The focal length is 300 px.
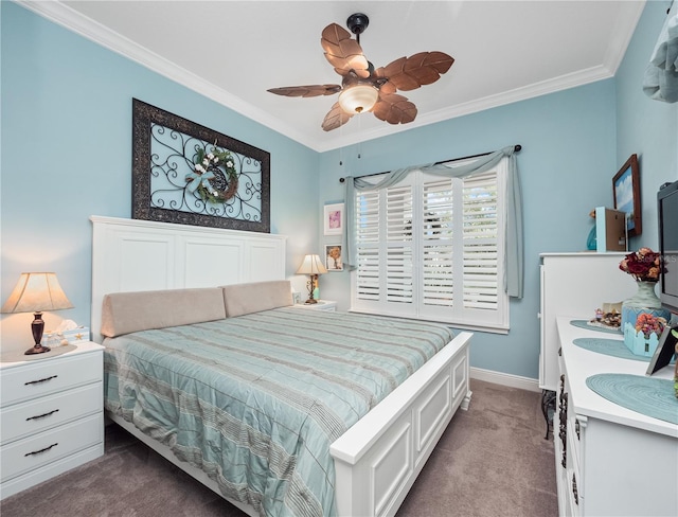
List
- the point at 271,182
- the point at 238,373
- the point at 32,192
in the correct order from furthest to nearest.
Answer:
the point at 271,182 → the point at 32,192 → the point at 238,373

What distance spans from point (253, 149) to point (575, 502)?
365cm

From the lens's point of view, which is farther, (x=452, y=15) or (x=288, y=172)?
(x=288, y=172)

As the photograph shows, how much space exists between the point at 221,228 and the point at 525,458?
3.12 m

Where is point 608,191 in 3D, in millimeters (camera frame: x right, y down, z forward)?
(2380, -594, 2650)

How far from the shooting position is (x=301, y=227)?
4.18 m

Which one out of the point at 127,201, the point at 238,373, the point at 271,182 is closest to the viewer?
the point at 238,373

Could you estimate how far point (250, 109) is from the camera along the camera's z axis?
339 centimetres

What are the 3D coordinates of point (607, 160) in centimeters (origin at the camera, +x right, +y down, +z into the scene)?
(237, -87, 265)

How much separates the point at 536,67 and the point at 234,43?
260 centimetres

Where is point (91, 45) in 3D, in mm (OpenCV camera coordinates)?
(-1849, -1595, 2244)

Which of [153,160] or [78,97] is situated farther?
[153,160]

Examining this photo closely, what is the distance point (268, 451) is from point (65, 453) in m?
1.56

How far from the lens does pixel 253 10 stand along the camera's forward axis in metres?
2.06

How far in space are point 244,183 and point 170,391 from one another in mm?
2359

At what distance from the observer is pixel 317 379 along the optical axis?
132 cm

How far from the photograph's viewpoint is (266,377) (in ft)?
4.41

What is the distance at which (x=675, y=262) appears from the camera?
1.12 metres

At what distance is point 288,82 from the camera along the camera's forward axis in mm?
2879

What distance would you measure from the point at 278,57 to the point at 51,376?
109 inches

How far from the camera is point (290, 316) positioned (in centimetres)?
285

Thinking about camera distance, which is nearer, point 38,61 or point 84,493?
point 84,493

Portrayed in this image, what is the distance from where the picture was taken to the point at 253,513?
4.13 ft
